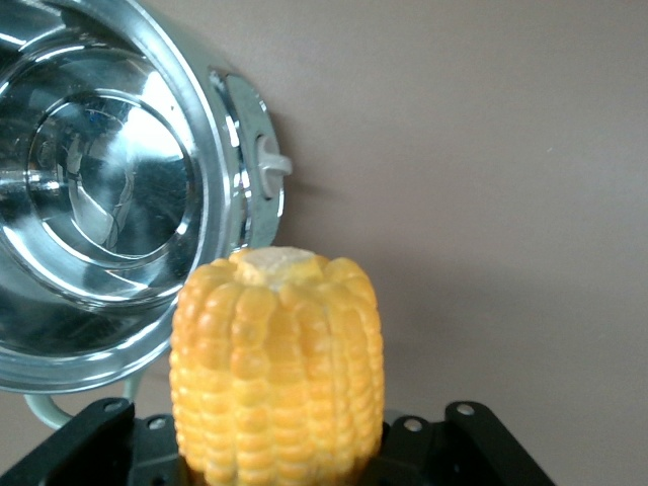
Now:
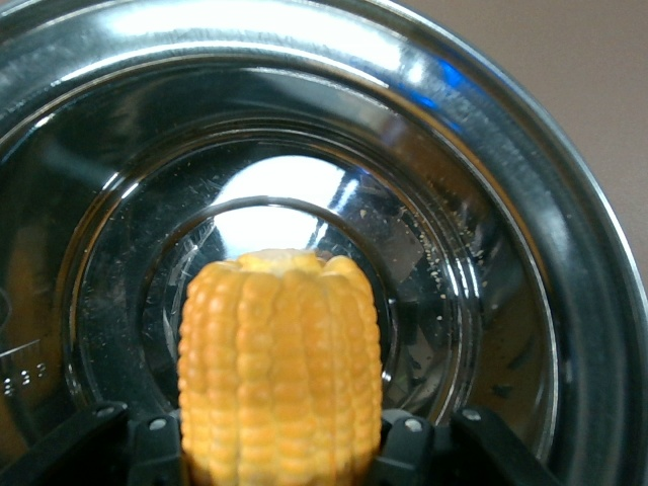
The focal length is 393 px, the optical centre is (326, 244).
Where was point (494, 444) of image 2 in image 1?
on the gripper
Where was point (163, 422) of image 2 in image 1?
on the gripper
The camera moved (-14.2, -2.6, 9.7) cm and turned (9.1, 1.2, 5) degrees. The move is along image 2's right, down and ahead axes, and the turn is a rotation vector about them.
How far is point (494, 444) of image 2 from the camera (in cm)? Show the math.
Match in image 1: it moves with the camera, so can't triangulate
Depth by eye ≈ 9.3 cm
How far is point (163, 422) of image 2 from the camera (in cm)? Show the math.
Match in image 1: it moves with the camera, so can't triangulate
Depth by eye ≈ 10.6 cm
